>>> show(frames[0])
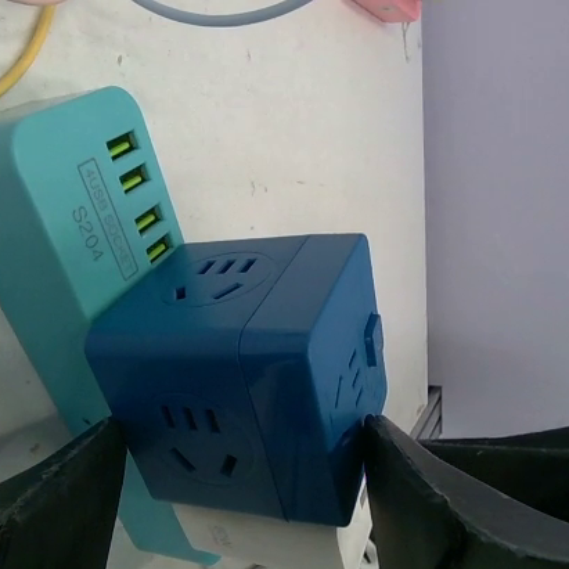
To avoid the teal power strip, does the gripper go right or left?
right
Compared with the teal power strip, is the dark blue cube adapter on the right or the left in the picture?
right
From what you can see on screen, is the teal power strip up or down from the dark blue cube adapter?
up
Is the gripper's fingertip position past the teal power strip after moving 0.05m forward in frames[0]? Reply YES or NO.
YES.
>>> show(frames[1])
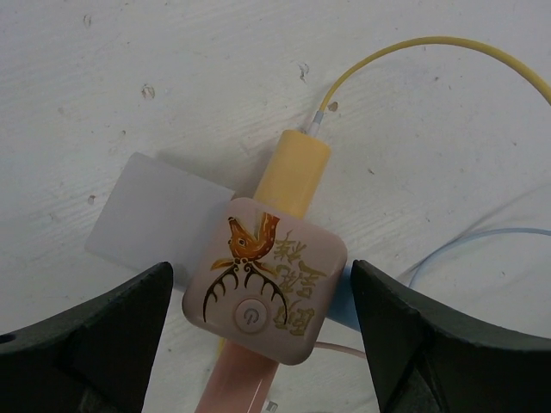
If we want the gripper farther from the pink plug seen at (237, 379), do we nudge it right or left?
right
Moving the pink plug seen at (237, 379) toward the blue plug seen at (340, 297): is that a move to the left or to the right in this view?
right
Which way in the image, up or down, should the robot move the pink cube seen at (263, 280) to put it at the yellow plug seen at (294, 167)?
up
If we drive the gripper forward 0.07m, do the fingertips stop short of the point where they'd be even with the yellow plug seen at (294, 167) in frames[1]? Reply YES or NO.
NO.
